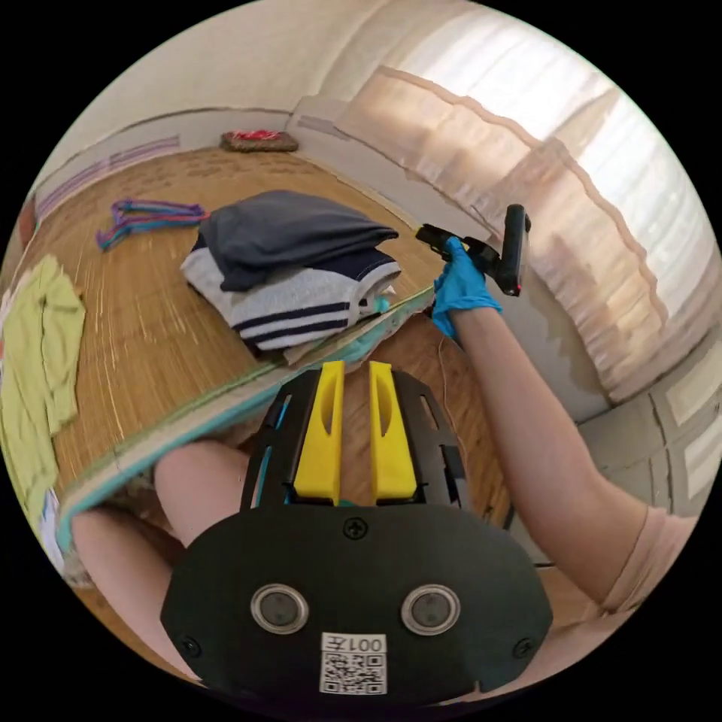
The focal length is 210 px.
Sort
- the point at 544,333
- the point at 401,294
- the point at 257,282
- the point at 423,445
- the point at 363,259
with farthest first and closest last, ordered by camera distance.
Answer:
1. the point at 544,333
2. the point at 401,294
3. the point at 363,259
4. the point at 257,282
5. the point at 423,445

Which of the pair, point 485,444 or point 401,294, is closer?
point 401,294

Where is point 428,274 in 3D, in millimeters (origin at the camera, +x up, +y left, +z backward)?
(347, -243, -737)

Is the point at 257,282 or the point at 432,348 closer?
the point at 257,282

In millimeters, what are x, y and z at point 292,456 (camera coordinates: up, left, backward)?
(-33, 26, -70)

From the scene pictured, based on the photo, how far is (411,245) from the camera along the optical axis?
806 millimetres

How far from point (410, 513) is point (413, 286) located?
0.68 metres

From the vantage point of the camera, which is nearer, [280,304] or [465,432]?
[280,304]

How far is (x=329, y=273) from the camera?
0.877ft

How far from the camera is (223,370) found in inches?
11.32

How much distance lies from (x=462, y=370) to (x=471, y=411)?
29.5 cm

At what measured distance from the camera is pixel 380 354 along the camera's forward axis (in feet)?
3.67

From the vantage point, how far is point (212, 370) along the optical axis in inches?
10.92

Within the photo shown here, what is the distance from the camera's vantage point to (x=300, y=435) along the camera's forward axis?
0.252ft

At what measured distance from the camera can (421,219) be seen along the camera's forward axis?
1.00m

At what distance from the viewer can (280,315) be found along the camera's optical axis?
248 mm

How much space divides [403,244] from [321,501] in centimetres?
92.3

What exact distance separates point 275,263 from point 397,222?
915 mm

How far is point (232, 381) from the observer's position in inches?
11.23

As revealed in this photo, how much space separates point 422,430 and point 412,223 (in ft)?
3.96

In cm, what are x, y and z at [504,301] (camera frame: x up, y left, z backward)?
(39.8, -87.5, -111.6)

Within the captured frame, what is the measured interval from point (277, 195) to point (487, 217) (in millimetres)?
1021

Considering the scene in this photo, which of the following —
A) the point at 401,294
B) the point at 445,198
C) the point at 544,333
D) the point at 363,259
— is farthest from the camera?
the point at 544,333
